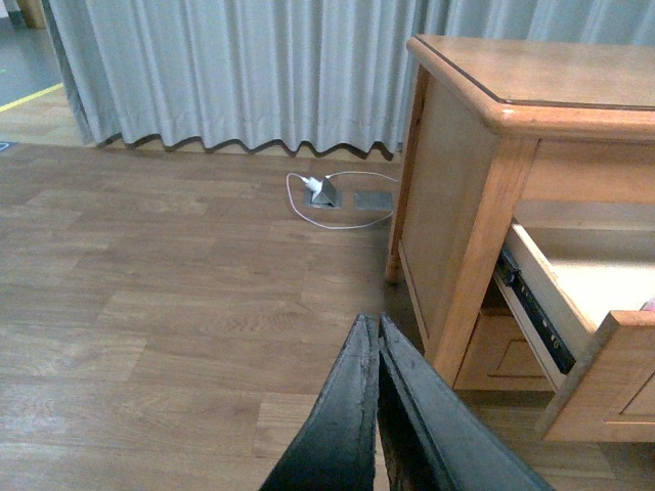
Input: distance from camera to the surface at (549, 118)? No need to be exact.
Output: 34 centimeters
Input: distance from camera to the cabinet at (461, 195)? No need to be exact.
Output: 46 centimeters
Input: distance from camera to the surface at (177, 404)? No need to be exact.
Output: 67 centimeters
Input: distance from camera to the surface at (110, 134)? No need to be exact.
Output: 149 centimeters
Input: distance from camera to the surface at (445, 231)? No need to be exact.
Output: 52 centimeters
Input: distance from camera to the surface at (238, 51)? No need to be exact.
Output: 132 centimeters
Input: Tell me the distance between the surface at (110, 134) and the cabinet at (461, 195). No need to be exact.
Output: 145 centimeters
